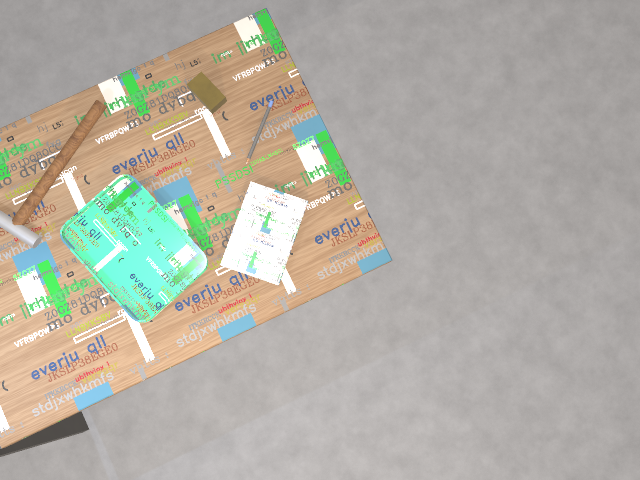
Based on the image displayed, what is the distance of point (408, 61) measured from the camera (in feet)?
7.965

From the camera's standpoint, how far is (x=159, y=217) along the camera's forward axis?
1673mm

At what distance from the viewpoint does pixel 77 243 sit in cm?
166.4

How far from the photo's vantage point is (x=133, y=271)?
1.657 meters

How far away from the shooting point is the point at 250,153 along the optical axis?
1.689m

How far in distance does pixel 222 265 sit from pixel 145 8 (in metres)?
1.115

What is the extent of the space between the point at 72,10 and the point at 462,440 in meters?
1.637

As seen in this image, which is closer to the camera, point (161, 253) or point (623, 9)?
point (161, 253)

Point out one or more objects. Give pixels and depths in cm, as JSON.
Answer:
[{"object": "block", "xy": [206, 92], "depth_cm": 168.5}, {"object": "tray", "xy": [134, 248], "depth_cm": 166.4}]

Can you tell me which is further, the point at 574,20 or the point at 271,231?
the point at 574,20

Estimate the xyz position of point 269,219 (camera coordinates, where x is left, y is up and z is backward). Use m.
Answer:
(0.100, 0.040, -1.666)

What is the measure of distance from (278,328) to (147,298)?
712 millimetres

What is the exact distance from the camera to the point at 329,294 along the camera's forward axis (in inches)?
91.66

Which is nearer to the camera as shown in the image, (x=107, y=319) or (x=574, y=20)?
(x=107, y=319)

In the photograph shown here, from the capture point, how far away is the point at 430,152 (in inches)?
94.06

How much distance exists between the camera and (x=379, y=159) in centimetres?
238.5

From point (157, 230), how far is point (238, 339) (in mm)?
709

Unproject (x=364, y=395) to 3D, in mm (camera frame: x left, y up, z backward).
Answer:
(-121, -421, -2289)
